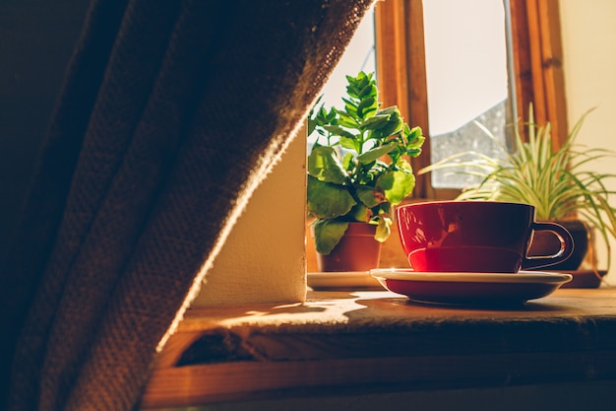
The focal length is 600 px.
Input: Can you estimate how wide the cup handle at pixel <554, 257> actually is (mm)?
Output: 36 mm
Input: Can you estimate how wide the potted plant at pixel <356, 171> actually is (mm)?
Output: 128 mm
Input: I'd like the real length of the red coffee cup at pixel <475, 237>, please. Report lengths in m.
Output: 0.126 m
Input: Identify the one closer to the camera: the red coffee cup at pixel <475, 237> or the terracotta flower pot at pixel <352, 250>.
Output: the red coffee cup
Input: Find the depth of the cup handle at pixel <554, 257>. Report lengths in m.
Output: 0.472 m
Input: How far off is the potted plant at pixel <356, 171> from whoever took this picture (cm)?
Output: 71.5 cm
